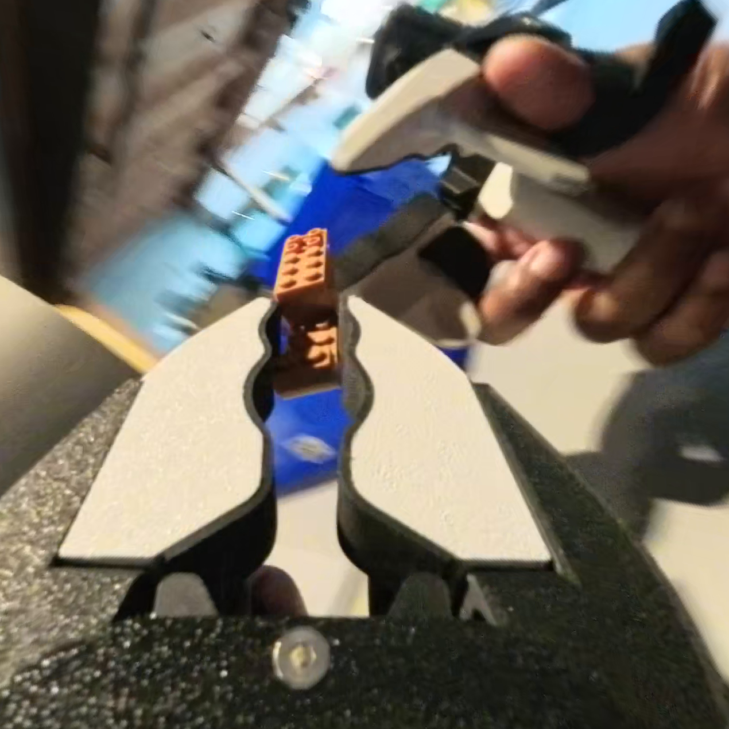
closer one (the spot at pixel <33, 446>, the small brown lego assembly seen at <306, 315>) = The small brown lego assembly seen at <306, 315>
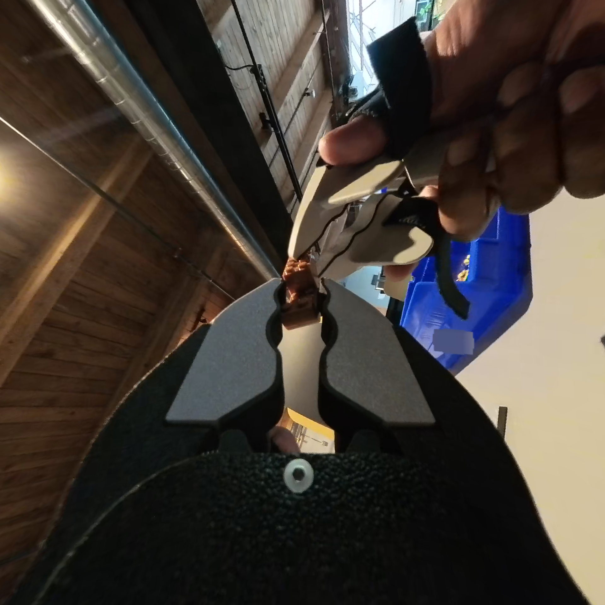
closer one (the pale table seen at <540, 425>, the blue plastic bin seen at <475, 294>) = The pale table
